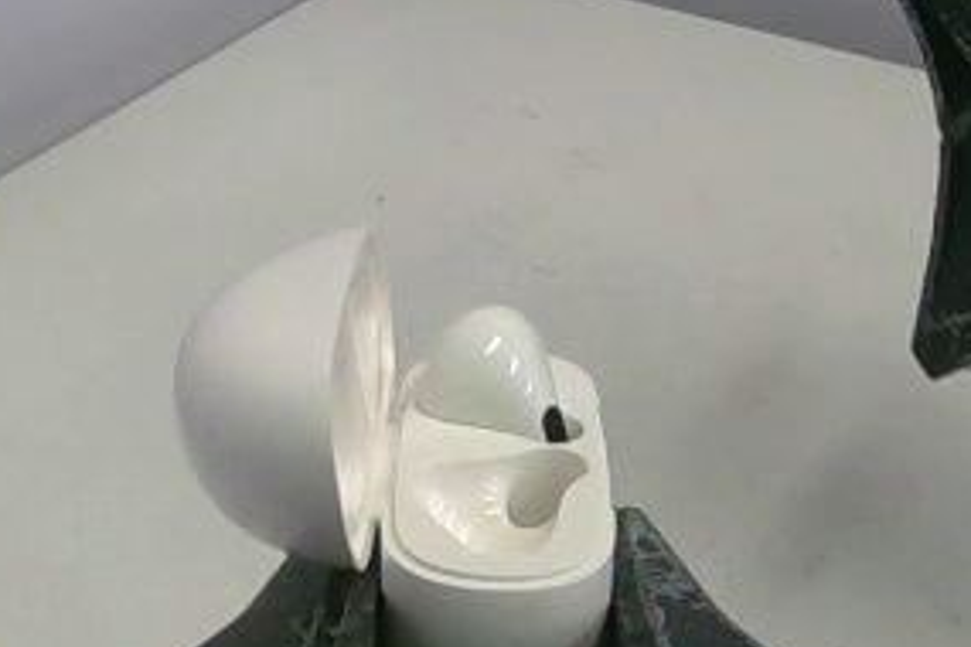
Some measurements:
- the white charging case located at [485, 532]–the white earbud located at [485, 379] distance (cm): 2.0
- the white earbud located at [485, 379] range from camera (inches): 5.2
